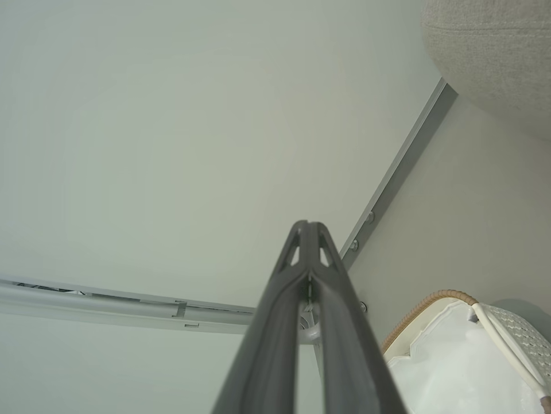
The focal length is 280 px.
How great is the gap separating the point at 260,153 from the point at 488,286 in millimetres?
526

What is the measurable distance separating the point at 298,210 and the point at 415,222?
300 millimetres

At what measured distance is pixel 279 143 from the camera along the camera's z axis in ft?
2.126

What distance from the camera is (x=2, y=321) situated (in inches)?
25.39

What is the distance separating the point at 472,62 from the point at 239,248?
680mm

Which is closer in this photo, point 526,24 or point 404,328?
point 526,24

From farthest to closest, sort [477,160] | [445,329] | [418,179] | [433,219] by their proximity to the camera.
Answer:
[418,179], [433,219], [477,160], [445,329]

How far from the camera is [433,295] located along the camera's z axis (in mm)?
403

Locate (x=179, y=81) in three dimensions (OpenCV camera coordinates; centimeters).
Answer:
(-18.7, -24.5, 56.2)

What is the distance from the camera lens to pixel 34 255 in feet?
2.415

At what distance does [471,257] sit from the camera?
511mm

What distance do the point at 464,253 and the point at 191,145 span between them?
0.611 metres

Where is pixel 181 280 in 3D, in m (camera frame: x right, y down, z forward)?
(-0.275, 0.217, 0.851)

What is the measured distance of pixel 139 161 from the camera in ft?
2.093

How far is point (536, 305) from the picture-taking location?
38.7 centimetres

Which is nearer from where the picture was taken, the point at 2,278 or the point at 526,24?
the point at 526,24

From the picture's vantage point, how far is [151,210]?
2.331 ft

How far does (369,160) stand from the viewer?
687mm

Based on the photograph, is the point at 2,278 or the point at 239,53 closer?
the point at 239,53

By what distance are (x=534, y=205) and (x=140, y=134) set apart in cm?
74.6

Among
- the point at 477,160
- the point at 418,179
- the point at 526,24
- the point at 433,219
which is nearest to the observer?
the point at 526,24

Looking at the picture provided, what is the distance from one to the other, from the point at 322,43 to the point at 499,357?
24.08 inches

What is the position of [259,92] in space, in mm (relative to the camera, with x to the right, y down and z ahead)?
(-32, -237, 586)
